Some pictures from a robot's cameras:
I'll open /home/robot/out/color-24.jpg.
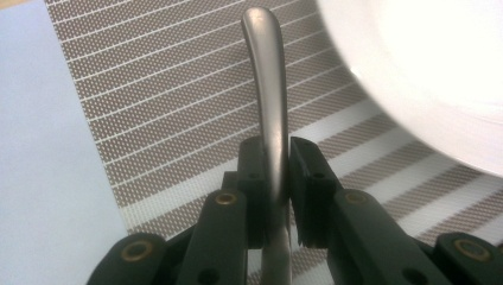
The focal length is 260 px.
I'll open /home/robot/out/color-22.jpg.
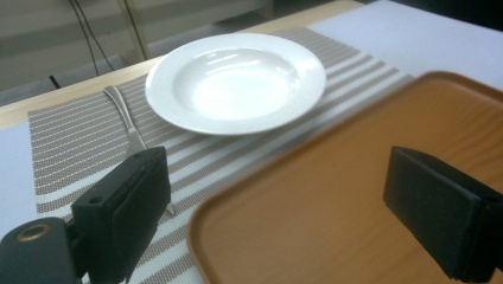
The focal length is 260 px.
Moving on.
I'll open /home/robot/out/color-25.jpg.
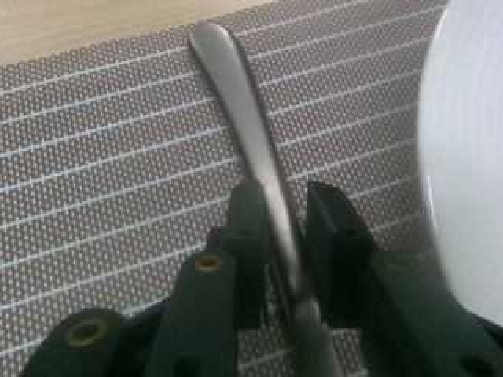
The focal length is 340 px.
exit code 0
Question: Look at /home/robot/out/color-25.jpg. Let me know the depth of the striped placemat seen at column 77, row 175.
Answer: Roughly 11.5 cm from the viewpoint.

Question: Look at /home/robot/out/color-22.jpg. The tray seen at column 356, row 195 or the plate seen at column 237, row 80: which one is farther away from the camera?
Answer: Probably the plate.

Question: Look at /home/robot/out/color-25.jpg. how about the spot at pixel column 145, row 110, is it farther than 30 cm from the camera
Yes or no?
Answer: No

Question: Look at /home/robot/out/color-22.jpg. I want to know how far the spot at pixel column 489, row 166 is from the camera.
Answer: Its depth is about 24.2 cm.

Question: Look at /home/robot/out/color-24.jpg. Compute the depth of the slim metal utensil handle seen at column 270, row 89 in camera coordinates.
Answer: Depth: 10.2 cm.

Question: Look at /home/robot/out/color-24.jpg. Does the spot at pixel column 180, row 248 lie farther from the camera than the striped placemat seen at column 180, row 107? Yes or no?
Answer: No

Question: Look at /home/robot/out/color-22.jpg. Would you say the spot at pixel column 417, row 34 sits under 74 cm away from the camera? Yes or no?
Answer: Yes

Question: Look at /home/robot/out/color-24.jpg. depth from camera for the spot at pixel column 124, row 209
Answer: Maybe 12.9 cm.

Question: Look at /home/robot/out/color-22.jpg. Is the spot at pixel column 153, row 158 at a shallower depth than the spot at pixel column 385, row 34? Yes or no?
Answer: Yes

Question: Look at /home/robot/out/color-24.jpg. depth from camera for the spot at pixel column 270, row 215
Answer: Around 8.8 cm.

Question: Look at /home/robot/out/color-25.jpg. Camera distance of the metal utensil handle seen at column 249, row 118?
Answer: 10.3 cm, roughly.

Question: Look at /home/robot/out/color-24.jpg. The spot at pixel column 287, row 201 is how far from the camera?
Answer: I'd say 9.1 cm.

